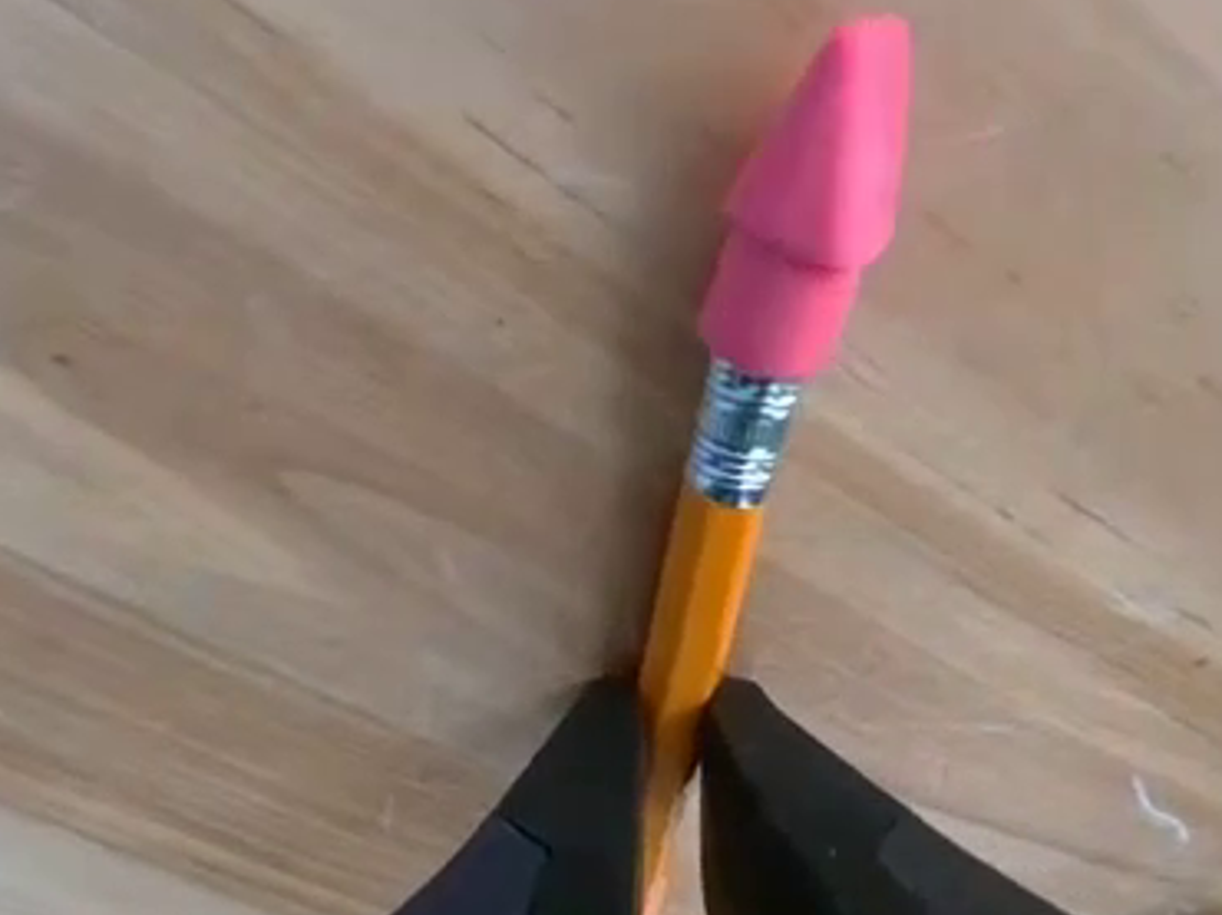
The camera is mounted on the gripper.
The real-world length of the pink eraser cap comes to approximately 26 mm.
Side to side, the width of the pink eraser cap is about 11 mm.
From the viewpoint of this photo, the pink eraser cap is 74 mm away.
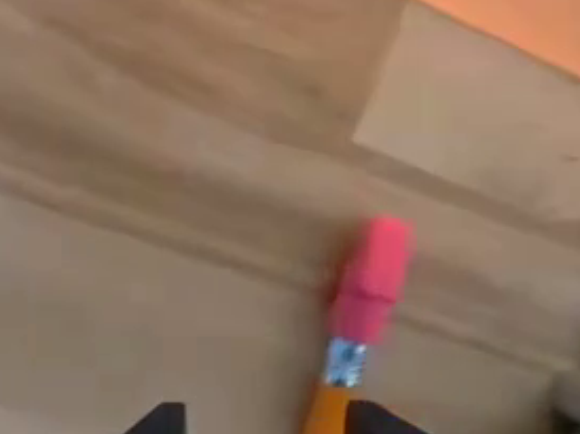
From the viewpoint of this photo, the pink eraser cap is 142 mm away.
